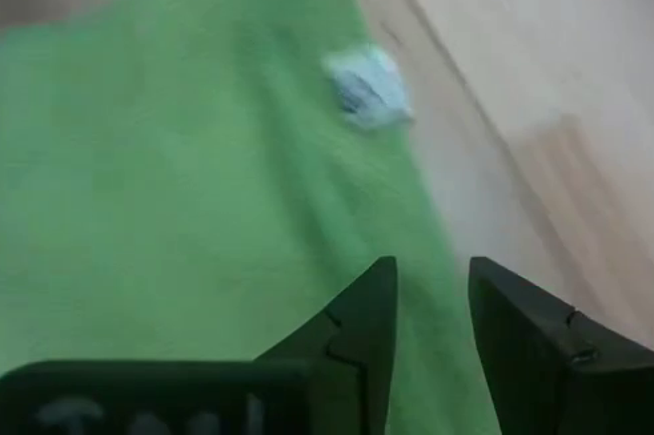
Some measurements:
Looking at this photo, what's the depth of the white label?
5.2 in.
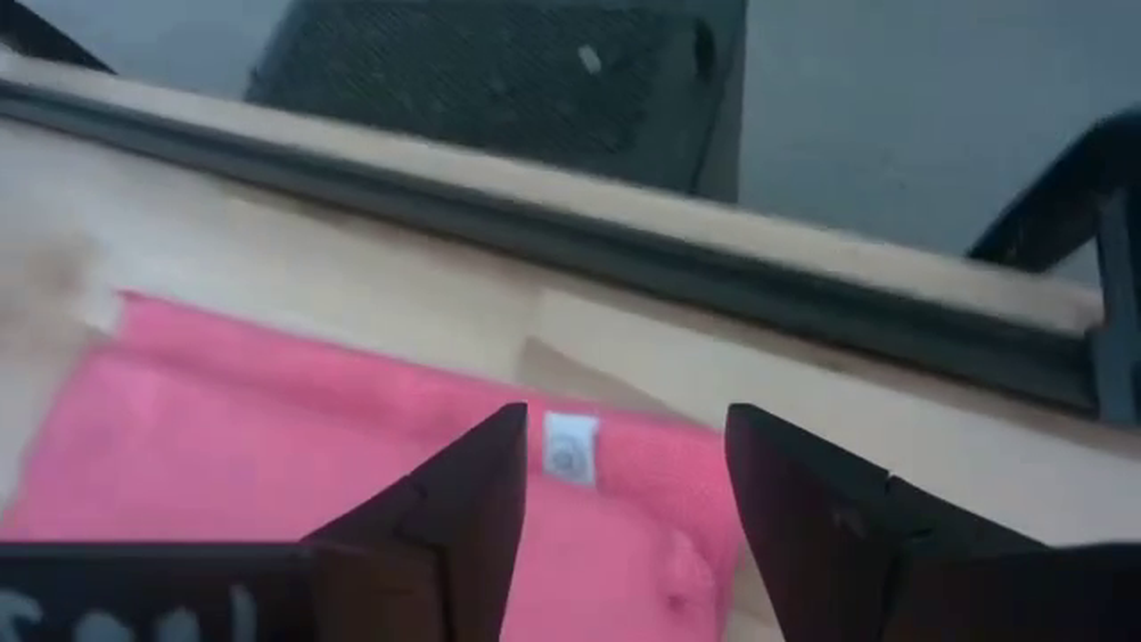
Looking at this photo, what's the depth of the white label?
8.6 in.
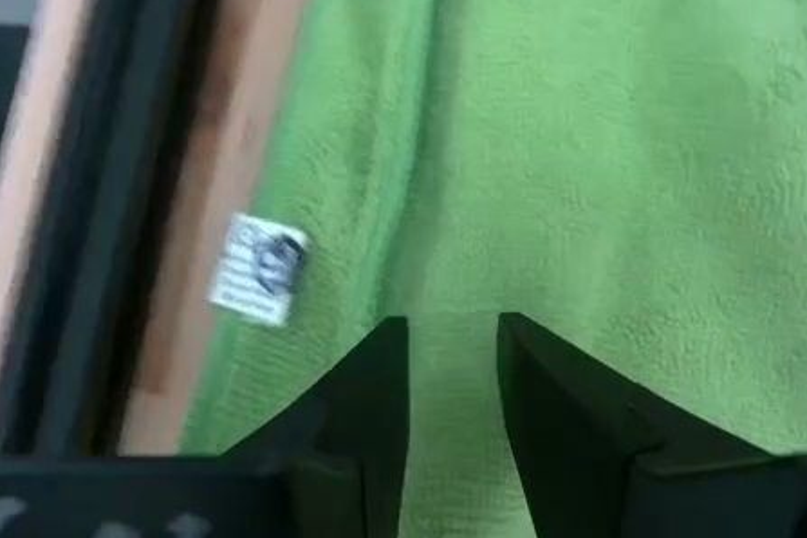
Looking at this photo, what's the depth of the dark frame rail?
4.9 in.
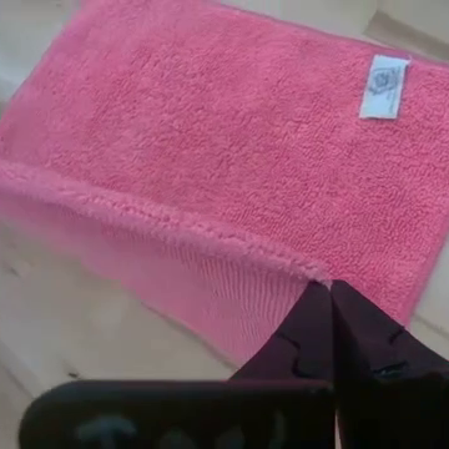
Looking at this photo, what's the depth of the small white label?
8.9 in.
